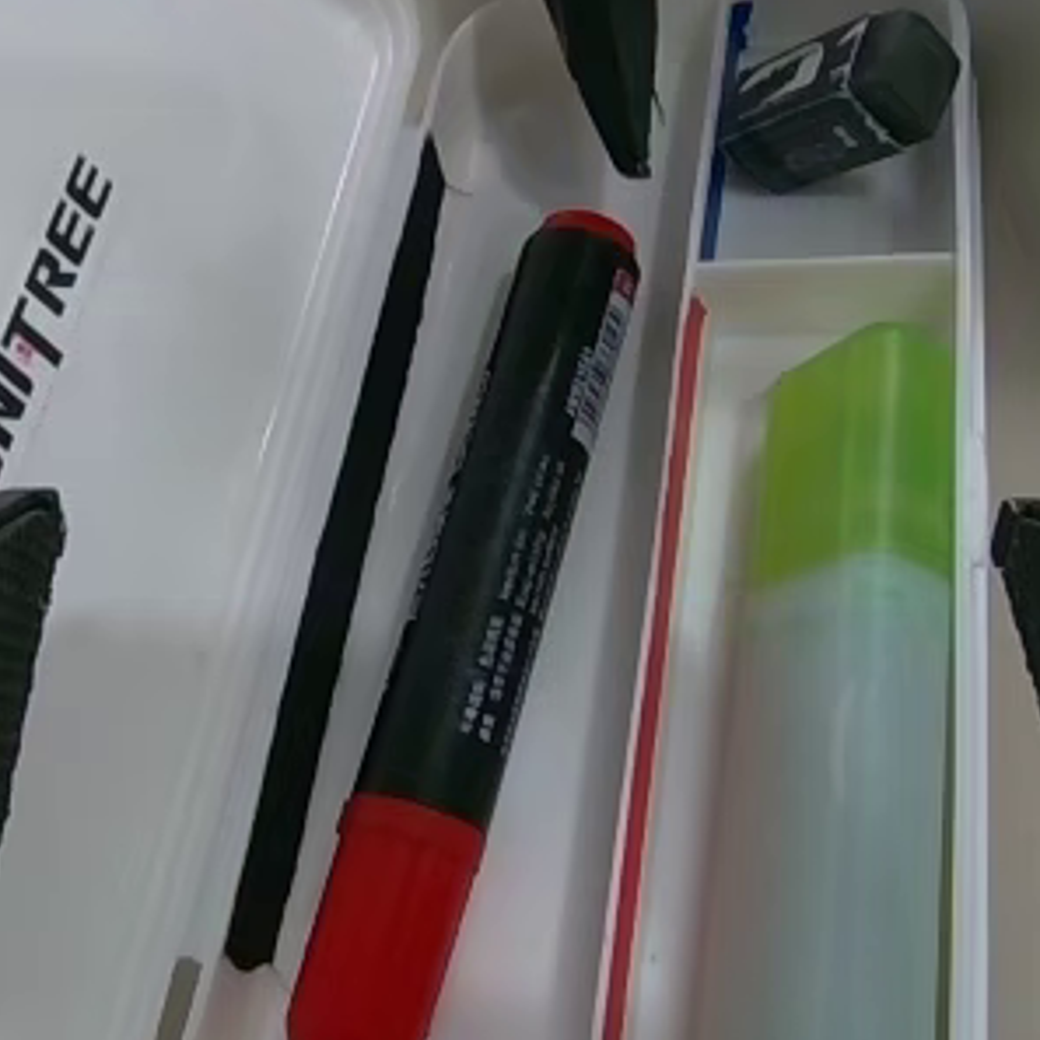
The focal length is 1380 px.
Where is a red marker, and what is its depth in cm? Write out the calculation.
Location: (411, 838)
Edges: (400, 635), (531, 674)
Apparent span = sqrt((531 - 400)^2 + (674 - 635)^2) = 137 px
True span: about 1.6 cm
Distance = focal length * true span / apparent span = 1380 * 1.6 / 137 = 16.1 cm
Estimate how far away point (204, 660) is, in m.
0.162
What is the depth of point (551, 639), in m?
0.168
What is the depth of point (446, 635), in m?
0.158
